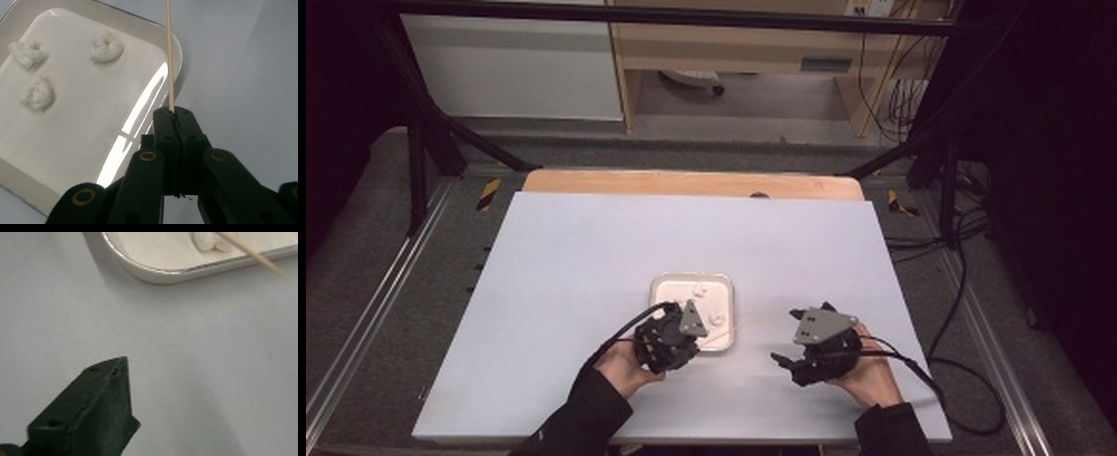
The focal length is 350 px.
the point at x=256, y=403 camera distance: 162 millimeters
3D dist the point at x=256, y=403 to the tray at x=145, y=271: 82 millimeters
spatial distance the point at x=84, y=421 to the point at x=229, y=381: 106 millimeters
